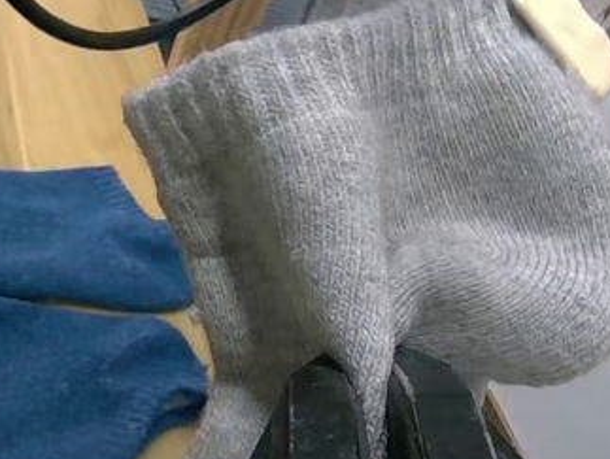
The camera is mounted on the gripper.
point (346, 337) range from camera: 91 mm.
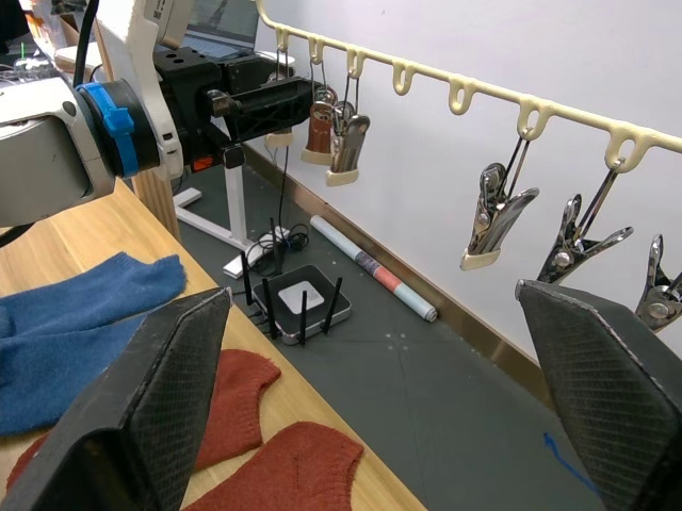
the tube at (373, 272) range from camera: 1409 mm.
